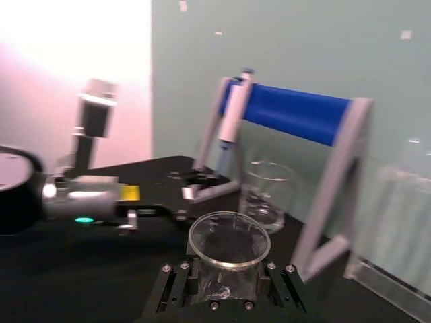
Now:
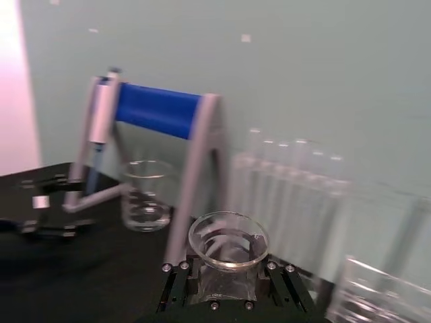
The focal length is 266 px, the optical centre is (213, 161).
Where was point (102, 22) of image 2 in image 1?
[229, 26]
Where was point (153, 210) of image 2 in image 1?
[267, 212]
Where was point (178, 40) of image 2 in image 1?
[314, 40]
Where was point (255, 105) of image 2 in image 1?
[407, 111]
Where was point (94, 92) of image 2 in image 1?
[227, 92]
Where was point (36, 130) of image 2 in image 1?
[150, 125]
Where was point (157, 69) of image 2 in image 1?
[285, 71]
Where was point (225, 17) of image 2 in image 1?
[379, 13]
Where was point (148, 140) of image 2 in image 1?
[264, 142]
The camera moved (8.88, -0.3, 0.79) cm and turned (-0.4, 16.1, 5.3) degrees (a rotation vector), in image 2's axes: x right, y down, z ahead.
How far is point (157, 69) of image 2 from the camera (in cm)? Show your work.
In image 1: (285, 71)
Lens distortion: small
Corrected for the turn = (285, 71) rotated by (0.4, -16.1, -5.3) degrees = (200, 69)
Shift in x = 200 − 157 = 43 px
Pixels from centre = 200 − 213 = -13 px
Depth = (focal length × move right − pixels from centre × move ahead) / shift = (266 × 8.88 − (-13) × 0.79) / 43 = (2362.08 − (-10.27)) / 43 = 2372.35 / 43 = 55.2 cm
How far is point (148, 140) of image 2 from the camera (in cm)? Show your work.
In image 1: (264, 142)
Lens distortion: small
Corrected for the turn = (264, 142) rotated by (0.4, -16.1, -5.3) degrees = (187, 139)
Shift in x = 187 − 148 = 39 px
Pixels from centre = 187 − 213 = -26 px
Depth = (focal length × move right − pixels from centre × move ahead) / shift = (266 × 8.88 − (-26) × 0.79) / 39 = (2362.08 − (-20.54)) / 39 = 2382.62 / 39 = 61.1 cm
